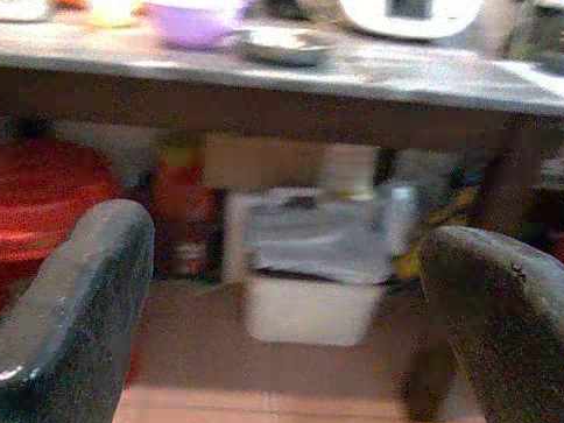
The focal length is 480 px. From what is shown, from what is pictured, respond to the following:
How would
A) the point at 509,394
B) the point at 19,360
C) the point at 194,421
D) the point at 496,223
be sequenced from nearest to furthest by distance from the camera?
the point at 19,360 → the point at 509,394 → the point at 496,223 → the point at 194,421

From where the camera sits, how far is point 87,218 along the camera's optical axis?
0.284ft

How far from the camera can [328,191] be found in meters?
1.25

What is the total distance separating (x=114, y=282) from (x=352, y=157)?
1.19 m

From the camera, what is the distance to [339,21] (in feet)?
3.59

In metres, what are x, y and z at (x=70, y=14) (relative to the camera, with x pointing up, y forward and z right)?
(0.371, 0.863, -0.398)

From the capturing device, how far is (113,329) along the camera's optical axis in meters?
0.07

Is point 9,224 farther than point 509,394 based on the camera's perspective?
Yes

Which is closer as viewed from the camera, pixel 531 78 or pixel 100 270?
pixel 100 270

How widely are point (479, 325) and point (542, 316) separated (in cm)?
1.7

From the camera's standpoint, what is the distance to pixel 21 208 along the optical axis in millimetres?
794

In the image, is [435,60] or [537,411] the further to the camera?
[435,60]

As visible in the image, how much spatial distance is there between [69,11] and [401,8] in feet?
2.14

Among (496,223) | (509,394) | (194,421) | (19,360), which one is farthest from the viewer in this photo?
(194,421)

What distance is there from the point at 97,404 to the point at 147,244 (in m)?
0.03

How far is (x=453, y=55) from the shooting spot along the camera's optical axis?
2.900 feet

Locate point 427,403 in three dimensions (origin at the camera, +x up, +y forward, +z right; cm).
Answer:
(-39.4, 98.1, 29.7)

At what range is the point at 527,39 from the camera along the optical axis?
1113 mm

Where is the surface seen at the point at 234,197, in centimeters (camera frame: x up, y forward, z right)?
(3.6, 118.9, -11.9)

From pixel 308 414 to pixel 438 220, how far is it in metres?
0.53

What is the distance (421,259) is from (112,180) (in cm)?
85.9

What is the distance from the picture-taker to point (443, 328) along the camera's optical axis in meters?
0.10

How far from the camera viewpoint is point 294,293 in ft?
3.54
